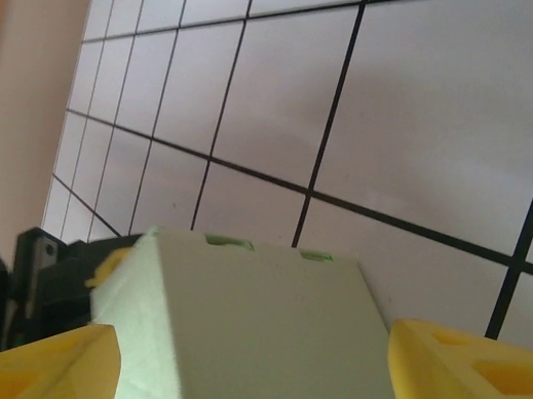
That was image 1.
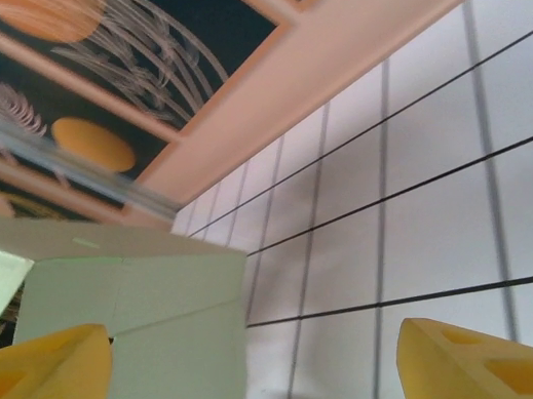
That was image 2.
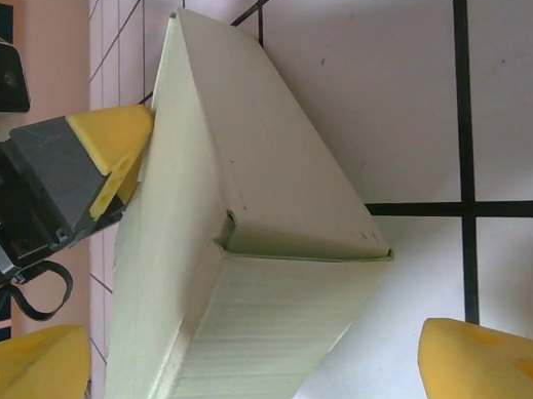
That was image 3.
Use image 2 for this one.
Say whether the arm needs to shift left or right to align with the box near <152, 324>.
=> left
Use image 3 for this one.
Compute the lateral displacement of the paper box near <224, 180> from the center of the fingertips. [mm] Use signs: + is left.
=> 6
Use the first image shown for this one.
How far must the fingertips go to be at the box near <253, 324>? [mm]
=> 34
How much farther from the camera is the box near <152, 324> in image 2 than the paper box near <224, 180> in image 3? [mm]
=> 132
